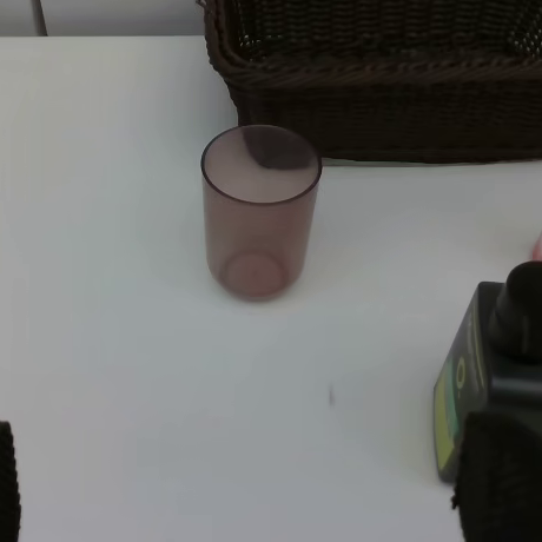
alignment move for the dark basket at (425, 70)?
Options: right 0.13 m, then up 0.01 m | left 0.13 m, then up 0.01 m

right 0.13 m, then up 0.01 m

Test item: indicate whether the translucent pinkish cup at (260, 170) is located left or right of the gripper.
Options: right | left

right

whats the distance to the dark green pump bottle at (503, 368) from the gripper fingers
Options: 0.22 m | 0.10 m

0.22 m

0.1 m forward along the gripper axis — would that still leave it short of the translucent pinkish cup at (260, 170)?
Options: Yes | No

Yes

